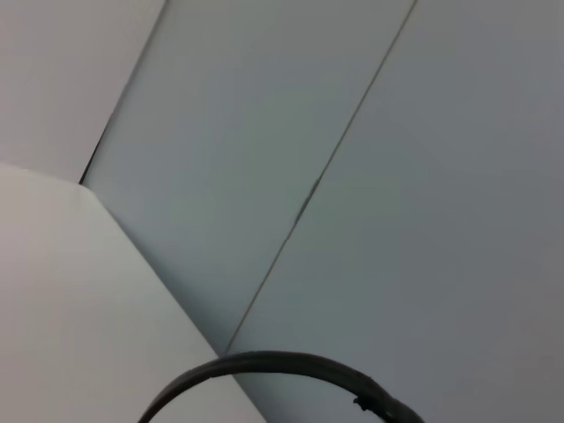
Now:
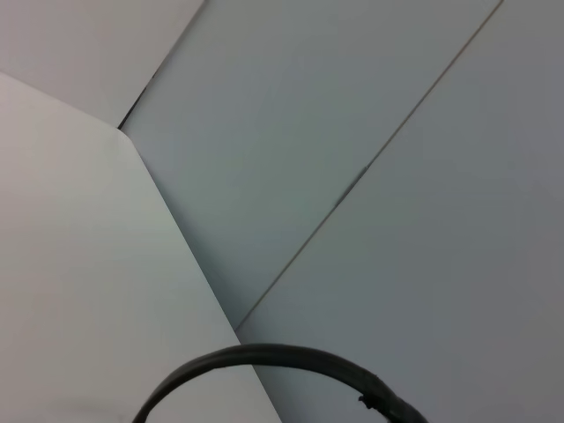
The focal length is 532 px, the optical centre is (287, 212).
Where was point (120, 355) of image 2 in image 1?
[106, 396]
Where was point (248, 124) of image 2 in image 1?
[203, 158]
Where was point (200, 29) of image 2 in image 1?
[144, 76]
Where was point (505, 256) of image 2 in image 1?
[454, 238]
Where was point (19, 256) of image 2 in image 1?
out of view
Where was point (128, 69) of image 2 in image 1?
[80, 125]
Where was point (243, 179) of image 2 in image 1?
[206, 211]
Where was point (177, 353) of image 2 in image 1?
[163, 387]
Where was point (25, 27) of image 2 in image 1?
out of view
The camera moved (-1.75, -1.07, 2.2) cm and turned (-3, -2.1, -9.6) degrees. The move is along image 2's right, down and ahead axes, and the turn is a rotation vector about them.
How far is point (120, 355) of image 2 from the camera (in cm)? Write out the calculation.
In image 1: (106, 396)
Lens distortion: small
Corrected for the turn = (106, 396) rotated by (3, 2.1, 9.6) degrees = (105, 333)
Shift in y = 333 − 355 = -22 px
Pixels from centre = 333 − 212 = 121 px
Depth = (focal length × move down − pixels from centre × move ahead) ÷ shift = (532 × (-1.07) − 121 × 2.2) ÷ (-22) = (-569.24 − 266.2) ÷ (-22) = -835.44 ÷ (-22) = 38.0 cm
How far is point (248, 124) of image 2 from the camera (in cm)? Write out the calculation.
In image 1: (203, 158)
Lens distortion: small
Corrected for the turn = (203, 158) rotated by (3, 2.1, 9.6) degrees = (235, 118)
Shift in x = 235 − 248 = -13 px
Pixels from centre = 235 − 287 = -52 px
Depth = (focal length × move right − pixels from centre × move ahead) ÷ shift = (532 × (-1.75) − (-52) × 2.2) ÷ (-13) = (-931 − (-114.4)) ÷ (-13) = -816.6 ÷ (-13) = 62.8 cm
